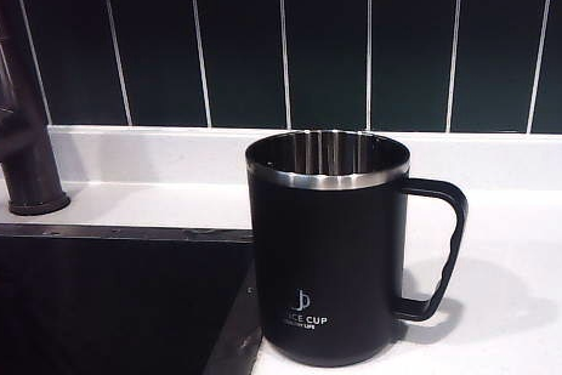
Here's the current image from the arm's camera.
will need to grip the matte black mug, how wide is it
=> 10.6 cm
